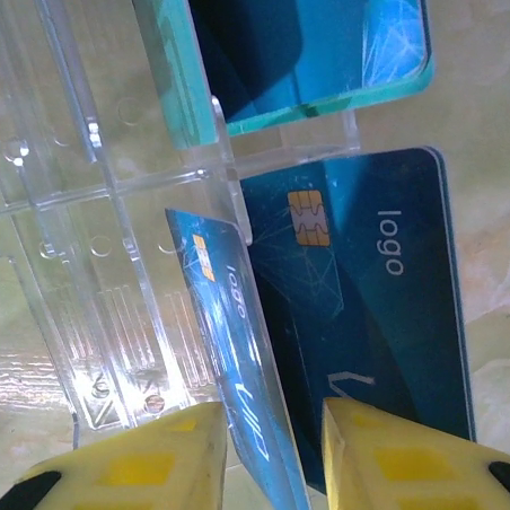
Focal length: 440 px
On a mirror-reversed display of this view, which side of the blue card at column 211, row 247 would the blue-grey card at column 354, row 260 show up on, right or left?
left
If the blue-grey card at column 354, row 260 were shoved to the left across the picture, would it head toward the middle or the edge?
the middle
